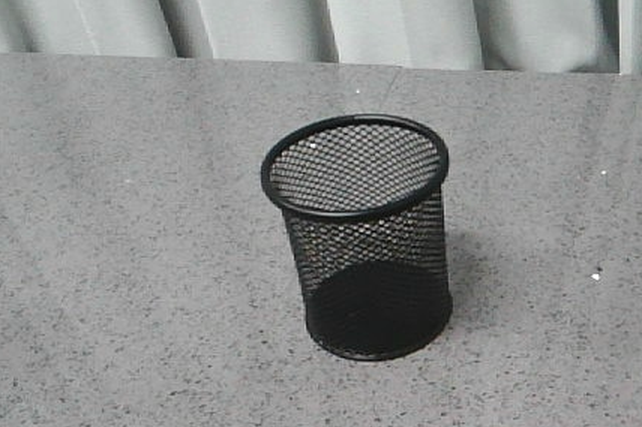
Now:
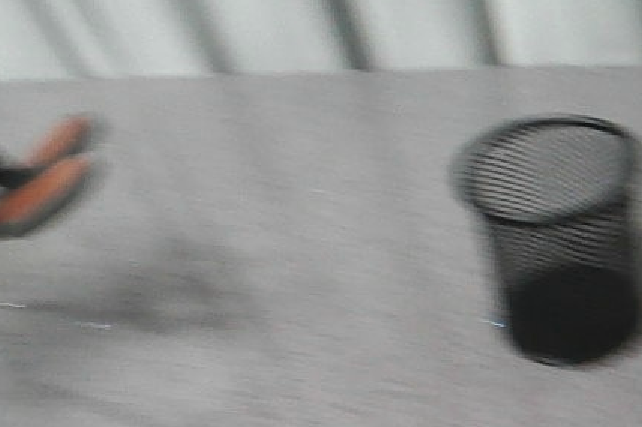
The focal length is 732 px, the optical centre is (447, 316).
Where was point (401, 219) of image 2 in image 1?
[212, 211]
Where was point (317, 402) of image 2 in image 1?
[99, 401]
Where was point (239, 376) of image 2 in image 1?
[11, 375]
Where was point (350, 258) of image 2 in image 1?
[153, 250]
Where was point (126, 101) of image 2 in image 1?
out of view
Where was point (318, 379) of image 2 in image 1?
[103, 377]
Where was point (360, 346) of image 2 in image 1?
[154, 342]
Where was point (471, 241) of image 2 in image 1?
[285, 235]
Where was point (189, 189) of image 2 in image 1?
out of view
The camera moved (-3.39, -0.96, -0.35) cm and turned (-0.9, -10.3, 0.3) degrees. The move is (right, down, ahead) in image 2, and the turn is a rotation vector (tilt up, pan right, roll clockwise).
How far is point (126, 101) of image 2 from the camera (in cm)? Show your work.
In image 1: out of view, so can't triangulate
Depth by eye ≈ 77.3 cm
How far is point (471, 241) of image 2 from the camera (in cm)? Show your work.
In image 1: (285, 235)
Lens distortion: small
Corrected for the turn = (285, 235) rotated by (0.9, 10.3, -0.3) degrees = (419, 226)
Disparity in x = 419 - 471 = -52 px
Pixels from centre = 419 - 447 = -28 px
Depth = (focal length × move right - pixels from centre × move ahead) / disparity = (732 × (-3.39) - (-28) × (-0.35)) / (-52) = (-2481.48 - 9.8) / (-52) = -2491.28 / (-52) = 47.9 cm
